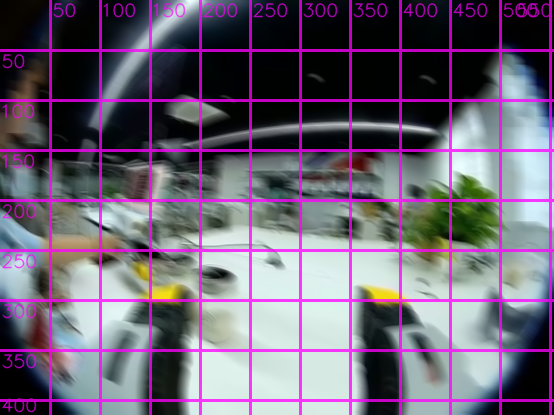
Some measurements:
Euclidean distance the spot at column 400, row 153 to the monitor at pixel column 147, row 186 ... 5.7 m
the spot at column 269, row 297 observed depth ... 0.4 m
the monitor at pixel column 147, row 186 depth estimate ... 0.7 m
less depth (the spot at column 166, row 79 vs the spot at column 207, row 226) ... the spot at column 166, row 79
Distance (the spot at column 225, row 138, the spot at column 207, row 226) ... 2.3 m
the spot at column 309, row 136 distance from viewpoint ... 4.9 m
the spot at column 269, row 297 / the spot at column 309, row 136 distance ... 5.2 m
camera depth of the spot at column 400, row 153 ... 4.2 m
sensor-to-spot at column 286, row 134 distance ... 4.9 m
